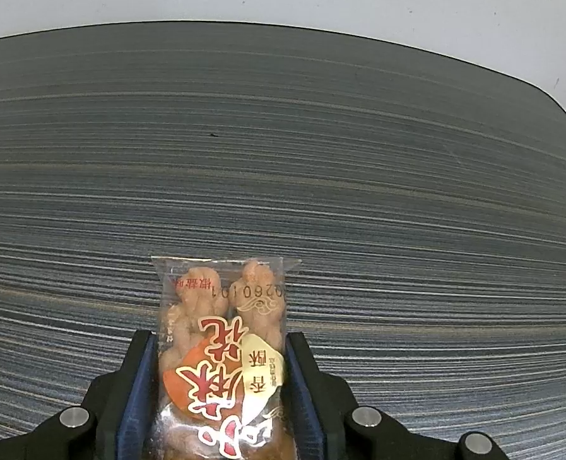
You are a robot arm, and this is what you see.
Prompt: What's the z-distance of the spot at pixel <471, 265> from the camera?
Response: 0.172 meters

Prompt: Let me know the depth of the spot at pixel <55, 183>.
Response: 0.170 meters

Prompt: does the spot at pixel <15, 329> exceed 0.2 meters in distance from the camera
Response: no

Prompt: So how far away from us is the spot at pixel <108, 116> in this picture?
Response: 0.211 meters

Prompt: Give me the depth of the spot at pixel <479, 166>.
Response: 0.227 meters

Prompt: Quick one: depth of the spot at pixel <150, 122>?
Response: 0.211 meters

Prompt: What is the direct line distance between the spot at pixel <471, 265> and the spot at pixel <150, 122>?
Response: 0.188 meters

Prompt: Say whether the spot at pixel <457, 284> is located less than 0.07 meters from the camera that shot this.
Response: no

